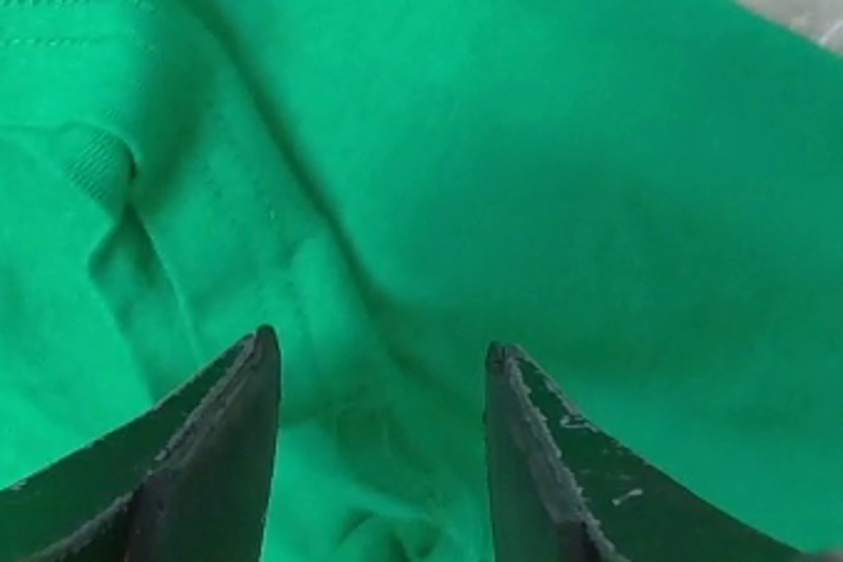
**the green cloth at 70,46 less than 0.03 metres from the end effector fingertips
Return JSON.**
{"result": false}

